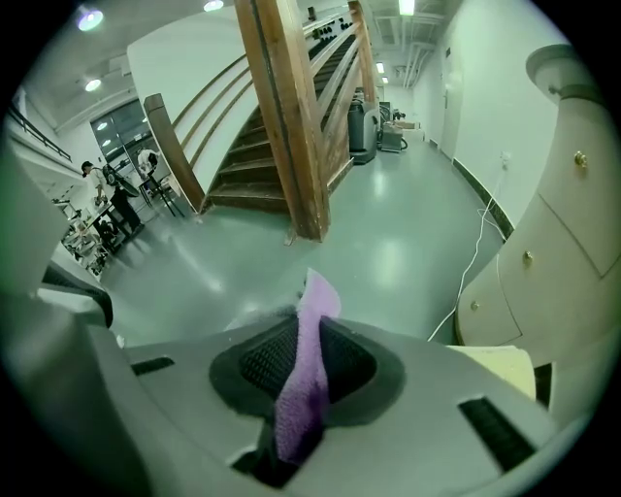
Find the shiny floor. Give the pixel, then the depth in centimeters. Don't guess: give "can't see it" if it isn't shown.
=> (408, 257), 61.7cm
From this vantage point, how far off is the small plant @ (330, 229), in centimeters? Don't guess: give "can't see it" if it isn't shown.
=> can't see it
